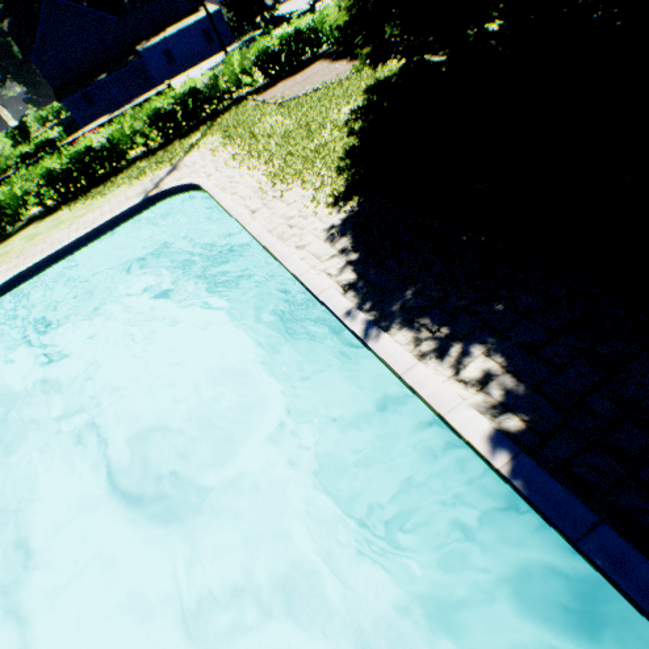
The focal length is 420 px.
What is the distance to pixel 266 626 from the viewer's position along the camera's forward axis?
608cm

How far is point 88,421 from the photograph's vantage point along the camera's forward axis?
1187cm

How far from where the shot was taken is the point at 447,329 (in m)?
5.77

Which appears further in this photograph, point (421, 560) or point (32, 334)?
point (32, 334)

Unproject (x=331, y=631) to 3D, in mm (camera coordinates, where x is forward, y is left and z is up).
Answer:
(5709, -97, -4135)

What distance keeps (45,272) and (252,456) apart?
487 inches

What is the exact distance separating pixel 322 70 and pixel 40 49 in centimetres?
4263

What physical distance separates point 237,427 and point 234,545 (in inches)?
102

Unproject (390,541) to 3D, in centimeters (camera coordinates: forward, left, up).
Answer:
(625, -98, -321)

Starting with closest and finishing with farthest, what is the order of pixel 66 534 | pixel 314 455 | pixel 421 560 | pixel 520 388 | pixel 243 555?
pixel 520 388 < pixel 421 560 < pixel 243 555 < pixel 314 455 < pixel 66 534

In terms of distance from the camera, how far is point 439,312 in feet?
19.9

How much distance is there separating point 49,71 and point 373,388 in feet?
187

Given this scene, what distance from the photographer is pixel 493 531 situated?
582cm

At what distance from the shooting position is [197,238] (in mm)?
17246

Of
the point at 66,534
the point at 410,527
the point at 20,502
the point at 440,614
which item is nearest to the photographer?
the point at 440,614

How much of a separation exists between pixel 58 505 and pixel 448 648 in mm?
8997

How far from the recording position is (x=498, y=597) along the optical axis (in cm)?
527

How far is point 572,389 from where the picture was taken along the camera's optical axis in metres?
4.53

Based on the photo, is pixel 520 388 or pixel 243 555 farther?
pixel 243 555

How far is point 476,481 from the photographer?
218 inches

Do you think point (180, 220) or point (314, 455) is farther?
point (180, 220)

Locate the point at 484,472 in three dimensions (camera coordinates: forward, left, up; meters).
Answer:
(4.94, -1.86, -1.72)

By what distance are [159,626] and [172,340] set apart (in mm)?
8203
